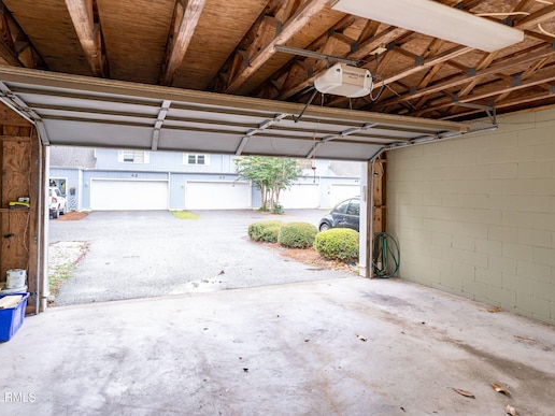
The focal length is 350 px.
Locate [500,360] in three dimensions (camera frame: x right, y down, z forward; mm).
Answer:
(2089, 1429, 3138)

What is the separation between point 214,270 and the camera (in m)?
7.35

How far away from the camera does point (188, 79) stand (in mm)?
4267

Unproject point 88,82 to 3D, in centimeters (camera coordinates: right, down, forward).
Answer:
(-171, -115, 335)

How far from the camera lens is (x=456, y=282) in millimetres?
5322

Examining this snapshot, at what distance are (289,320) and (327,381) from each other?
1.46m

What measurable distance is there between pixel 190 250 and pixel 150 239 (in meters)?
2.29

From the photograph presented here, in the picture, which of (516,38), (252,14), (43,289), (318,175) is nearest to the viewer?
(516,38)

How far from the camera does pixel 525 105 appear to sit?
14.2 feet

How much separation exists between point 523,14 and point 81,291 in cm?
641

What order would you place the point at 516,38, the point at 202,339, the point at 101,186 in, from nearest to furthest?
the point at 516,38 → the point at 202,339 → the point at 101,186

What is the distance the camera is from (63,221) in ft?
48.2

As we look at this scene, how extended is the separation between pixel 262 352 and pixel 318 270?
416 centimetres

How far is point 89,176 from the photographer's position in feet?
61.4

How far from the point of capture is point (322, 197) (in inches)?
893

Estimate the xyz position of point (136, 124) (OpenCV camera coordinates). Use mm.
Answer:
(-1807, -1080, 4677)

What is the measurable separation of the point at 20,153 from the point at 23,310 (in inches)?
75.0

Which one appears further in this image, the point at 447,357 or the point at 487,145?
the point at 487,145

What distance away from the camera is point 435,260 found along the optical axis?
573 centimetres

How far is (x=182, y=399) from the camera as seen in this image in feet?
8.78

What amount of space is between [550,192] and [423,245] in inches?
88.0

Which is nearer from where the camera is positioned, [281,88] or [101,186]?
[281,88]

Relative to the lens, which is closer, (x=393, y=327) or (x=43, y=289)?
(x=393, y=327)
